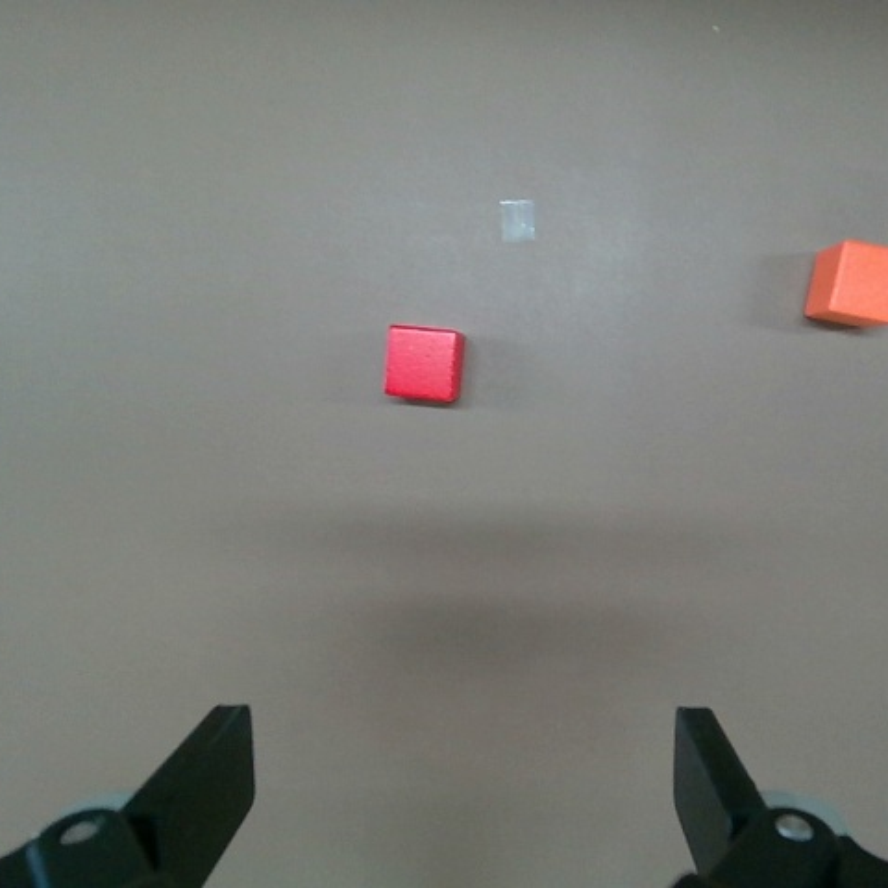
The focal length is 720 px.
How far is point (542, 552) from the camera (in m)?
0.565
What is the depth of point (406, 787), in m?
0.592
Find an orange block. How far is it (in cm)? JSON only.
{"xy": [857, 282], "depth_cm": 48.5}
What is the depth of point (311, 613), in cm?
57.6
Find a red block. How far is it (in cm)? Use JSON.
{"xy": [426, 363], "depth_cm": 50.2}
